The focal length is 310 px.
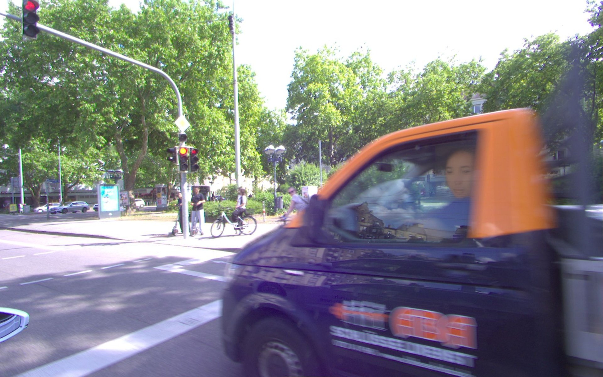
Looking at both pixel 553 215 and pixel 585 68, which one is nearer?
pixel 585 68

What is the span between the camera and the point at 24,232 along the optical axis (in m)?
16.3

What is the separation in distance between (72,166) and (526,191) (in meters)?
60.7

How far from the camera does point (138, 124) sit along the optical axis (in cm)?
3532

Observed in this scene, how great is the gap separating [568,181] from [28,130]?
3346 centimetres

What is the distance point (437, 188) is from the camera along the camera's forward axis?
1.65 m

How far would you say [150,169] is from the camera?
68.2 meters

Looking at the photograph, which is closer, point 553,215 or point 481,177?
point 553,215

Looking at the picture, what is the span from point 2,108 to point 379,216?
31.6m

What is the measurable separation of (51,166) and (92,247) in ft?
194

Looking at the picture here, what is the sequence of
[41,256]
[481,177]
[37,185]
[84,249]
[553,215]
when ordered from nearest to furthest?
[553,215] < [481,177] < [41,256] < [84,249] < [37,185]

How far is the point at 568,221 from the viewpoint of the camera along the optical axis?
5.06 ft

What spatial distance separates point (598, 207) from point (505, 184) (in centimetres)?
36

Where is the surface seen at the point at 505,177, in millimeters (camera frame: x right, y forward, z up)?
(988, 1498, 77)

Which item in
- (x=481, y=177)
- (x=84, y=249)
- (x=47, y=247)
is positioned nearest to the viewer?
(x=481, y=177)

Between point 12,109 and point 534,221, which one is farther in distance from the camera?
point 12,109

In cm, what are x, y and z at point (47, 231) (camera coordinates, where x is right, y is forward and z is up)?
(-1314, 1594, -184)

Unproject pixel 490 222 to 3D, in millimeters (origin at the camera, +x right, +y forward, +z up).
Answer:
(888, 1450, -126)

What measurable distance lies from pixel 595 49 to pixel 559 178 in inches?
22.8

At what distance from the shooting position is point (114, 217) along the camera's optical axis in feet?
72.7

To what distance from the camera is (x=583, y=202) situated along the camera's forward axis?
1231mm

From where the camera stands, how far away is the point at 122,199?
24879mm

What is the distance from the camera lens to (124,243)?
422 inches
